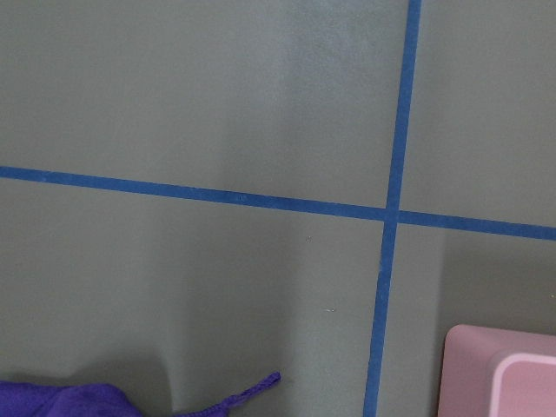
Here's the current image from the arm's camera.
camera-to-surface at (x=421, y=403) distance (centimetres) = 30.5
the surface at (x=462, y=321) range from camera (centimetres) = 30.5
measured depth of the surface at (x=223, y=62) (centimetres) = 32.5
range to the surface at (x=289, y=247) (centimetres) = 31.7
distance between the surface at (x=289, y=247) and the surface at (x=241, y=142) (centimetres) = 9.2
